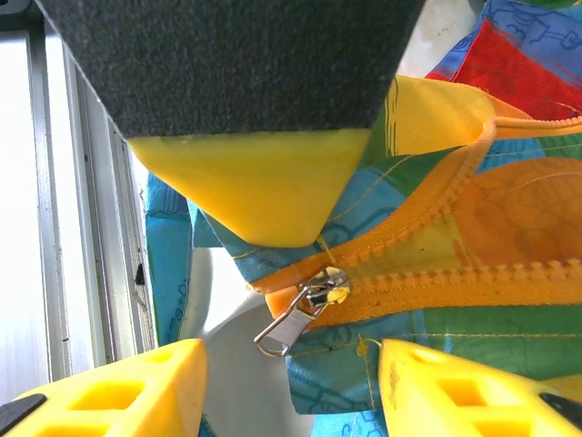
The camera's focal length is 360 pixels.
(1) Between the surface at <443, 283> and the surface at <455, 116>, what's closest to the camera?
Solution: The surface at <443, 283>, I think.
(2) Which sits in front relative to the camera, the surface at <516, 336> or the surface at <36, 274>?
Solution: The surface at <516, 336>.
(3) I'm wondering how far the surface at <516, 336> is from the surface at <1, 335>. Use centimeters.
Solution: My estimate is 19.8 cm.
